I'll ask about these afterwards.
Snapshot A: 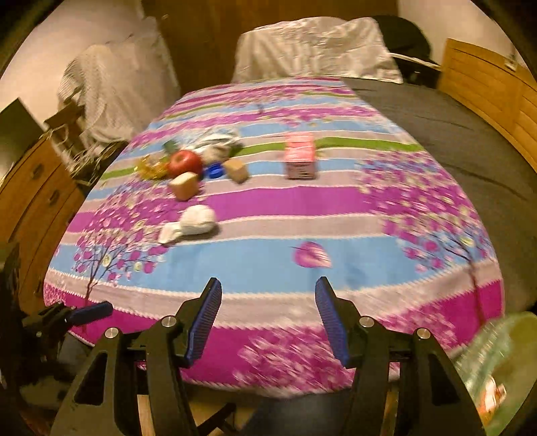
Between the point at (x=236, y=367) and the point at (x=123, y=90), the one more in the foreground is the point at (x=236, y=367).
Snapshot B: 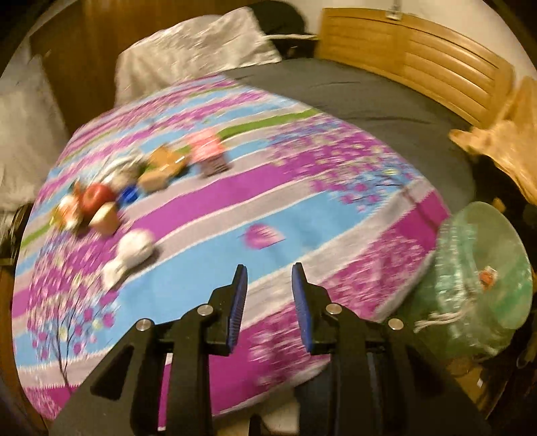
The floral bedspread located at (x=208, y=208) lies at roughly 29.4 cm from the camera.
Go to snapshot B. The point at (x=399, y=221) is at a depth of 27.3 cm.
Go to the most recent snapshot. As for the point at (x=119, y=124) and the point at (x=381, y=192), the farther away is the point at (x=119, y=124).
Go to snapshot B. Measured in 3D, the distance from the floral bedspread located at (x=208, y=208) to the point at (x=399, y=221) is 29.0 cm.
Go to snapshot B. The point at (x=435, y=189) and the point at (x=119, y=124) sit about 106.4 cm from each other.
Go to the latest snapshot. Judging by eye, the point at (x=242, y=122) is 49.6 cm from the camera.
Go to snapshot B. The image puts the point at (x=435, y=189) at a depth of 31.7 cm.
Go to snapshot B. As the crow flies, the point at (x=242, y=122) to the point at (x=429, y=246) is 50.6 cm.
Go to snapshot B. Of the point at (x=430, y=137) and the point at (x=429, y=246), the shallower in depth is the point at (x=429, y=246).
